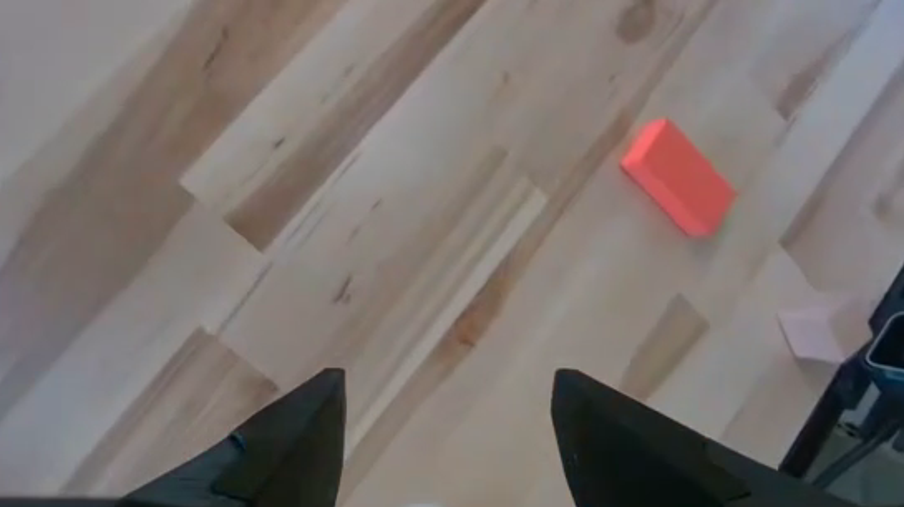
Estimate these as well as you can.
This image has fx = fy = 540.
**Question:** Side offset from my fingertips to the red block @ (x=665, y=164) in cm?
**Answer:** Right: 12.1 centimetres

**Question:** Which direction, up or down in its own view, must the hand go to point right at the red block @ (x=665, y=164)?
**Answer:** Up

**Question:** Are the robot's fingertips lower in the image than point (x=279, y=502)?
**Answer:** No

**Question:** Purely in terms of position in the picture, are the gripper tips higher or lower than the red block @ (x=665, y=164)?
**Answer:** Lower

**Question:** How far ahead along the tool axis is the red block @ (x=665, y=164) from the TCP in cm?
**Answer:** 18.7 centimetres

